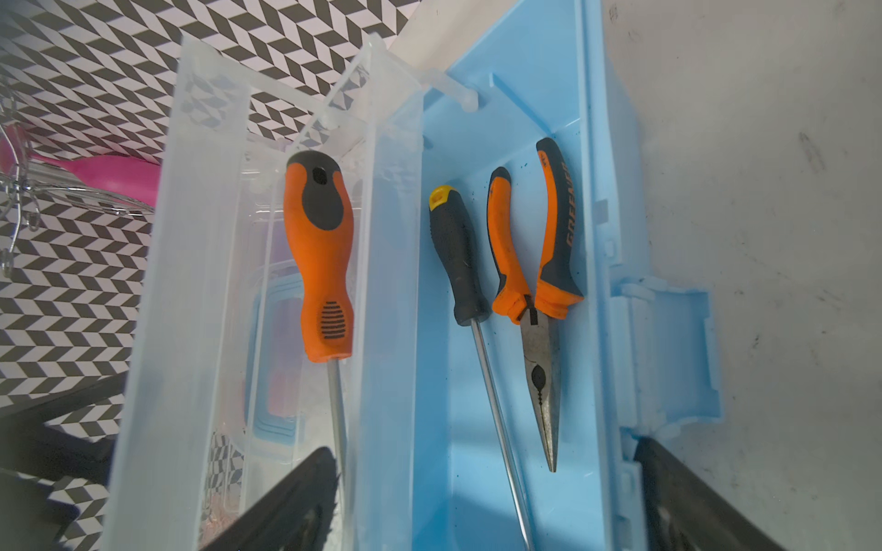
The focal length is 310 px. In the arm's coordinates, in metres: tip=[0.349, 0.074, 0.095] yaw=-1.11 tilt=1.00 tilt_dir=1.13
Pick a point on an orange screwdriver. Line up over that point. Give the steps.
Orange screwdriver: at (319, 222)
Spot straight below the gripper: (580, 424)
Gap right in the picture ~ -0.052 m
Gap up in the picture ~ 0.079 m
Picture right, in the arm's axes = (cos(yaw), sin(yaw)) = (cos(-1.11), sin(-1.11)) = (0.445, -0.896)
Picture up, in the arm's axes = (-sin(yaw), cos(yaw)) = (0.896, 0.445)
Move = gap right * picture right + gap up * picture up = -0.052 * (0.445, -0.896) + 0.079 * (0.896, 0.445) = (0.048, 0.082) m
Goal = tip + move = (0.349, 0.074) + (0.048, 0.082) = (0.397, 0.156) m
Length of the move = sqrt(0.048**2 + 0.082**2) = 0.095 m
Lined up already (within 0.02 m)? 0.095 >= 0.02, so no
